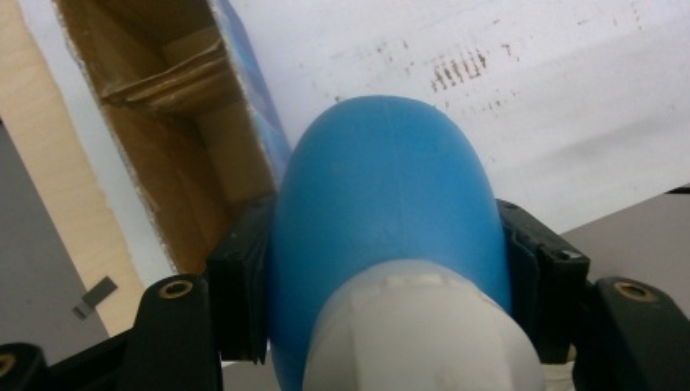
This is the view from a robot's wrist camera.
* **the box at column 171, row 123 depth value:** 0.346 meters.
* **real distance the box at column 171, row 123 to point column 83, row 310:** 0.308 meters.
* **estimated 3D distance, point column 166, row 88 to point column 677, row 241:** 0.811 meters.
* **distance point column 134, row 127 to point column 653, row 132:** 0.583 meters.
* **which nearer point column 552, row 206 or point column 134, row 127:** Point column 134, row 127.
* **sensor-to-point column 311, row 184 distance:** 0.083 meters.
